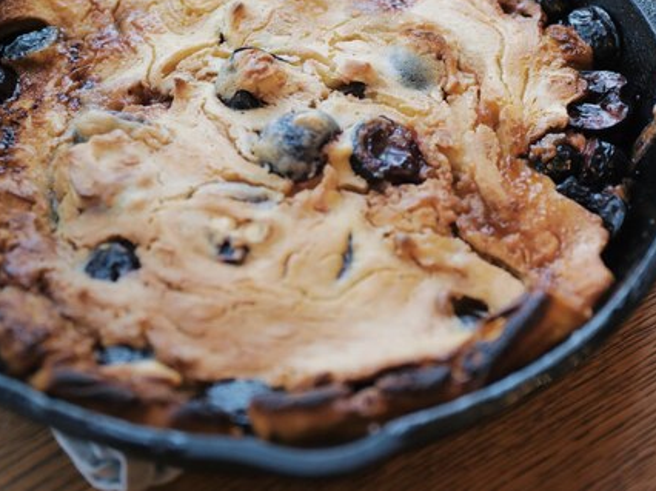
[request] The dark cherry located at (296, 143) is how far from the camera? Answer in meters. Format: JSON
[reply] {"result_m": 0.33}
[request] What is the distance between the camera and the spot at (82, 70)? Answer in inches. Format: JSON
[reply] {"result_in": 14}
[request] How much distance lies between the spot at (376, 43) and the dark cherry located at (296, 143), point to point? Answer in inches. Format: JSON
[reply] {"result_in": 2}
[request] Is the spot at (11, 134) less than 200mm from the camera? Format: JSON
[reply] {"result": false}
